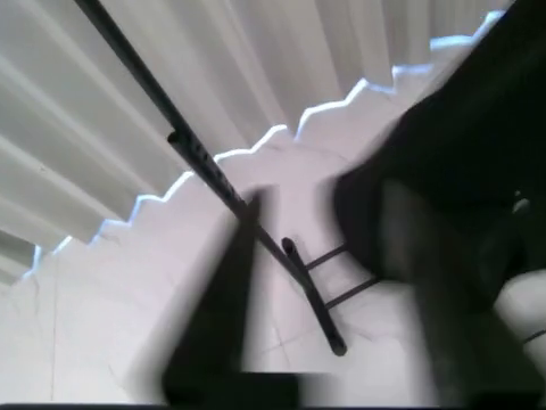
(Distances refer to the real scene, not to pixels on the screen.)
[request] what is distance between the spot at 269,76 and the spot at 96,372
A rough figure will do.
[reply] 1.12 metres
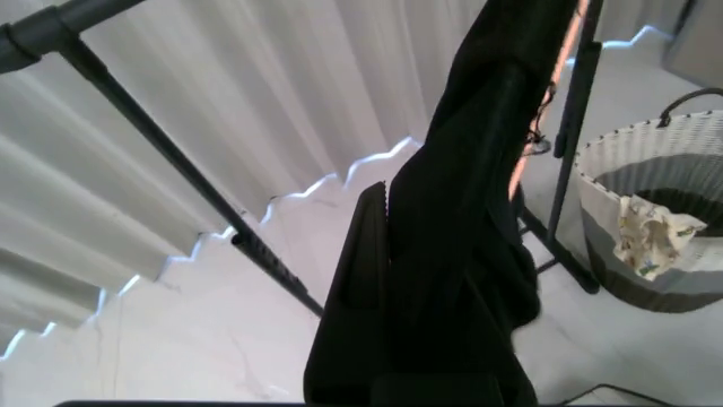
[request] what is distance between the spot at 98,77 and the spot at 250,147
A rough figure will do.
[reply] 0.91 metres
